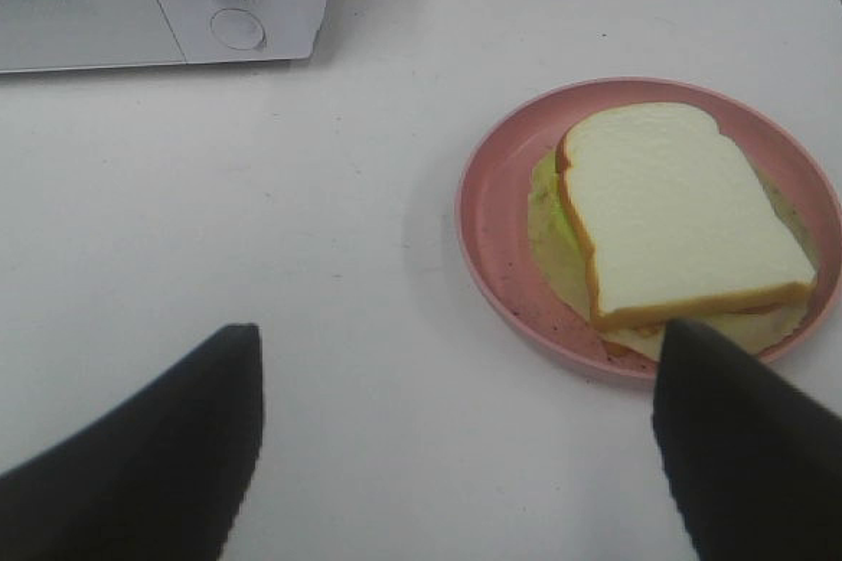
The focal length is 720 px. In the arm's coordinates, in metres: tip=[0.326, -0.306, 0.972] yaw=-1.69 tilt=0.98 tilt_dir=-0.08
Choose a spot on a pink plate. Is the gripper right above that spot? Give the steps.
Pink plate: pixel (480, 237)
Going straight down, the gripper lands: below the image
Offset right in the image ≈ 0.005 m
Offset up in the image ≈ 0.178 m
Image right, in the arm's axes = (cos(yaw), sin(yaw)) = (cos(-1.69), sin(-1.69)) = (-0.119, -0.993)
Image up, in the arm's axes = (-sin(yaw), cos(yaw)) = (0.993, -0.119)
Move = offset right × image right + offset up × image up = 0.005 × (-0.119, -0.993) + 0.178 × (0.993, -0.119) = (0.176, -0.026) m
Goal = tip + move = (0.326, -0.306) + (0.176, -0.026) = (0.502, -0.332) m
Length of the move = √(0.176² + (-0.026)²) = 0.178 m
Lined up (within 0.02 m)? 0.178 ≥ 0.02, so no
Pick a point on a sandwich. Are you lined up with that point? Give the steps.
Sandwich: pixel (675, 208)
Going straight down, the gripper lands: below the image
Offset right in the image ≈ 0.106 m
Offset up in the image ≈ 0.164 m
Image right, in the arm's axes = (cos(yaw), sin(yaw)) = (cos(-1.69), sin(-1.69)) = (-0.119, -0.993)
Image up, in the arm's axes = (-sin(yaw), cos(yaw)) = (0.993, -0.119)
Move = offset right × image right + offset up × image up = 0.106 × (-0.119, -0.993) + 0.164 × (0.993, -0.119) = (0.150, -0.125) m
Goal = tip + move = (0.326, -0.306) + (0.150, -0.125) = (0.476, -0.431) m
Length of the move = √(0.150² + (-0.125)²) = 0.195 m
Lined up (within 0.02 m)? 0.195 ≥ 0.02, so no
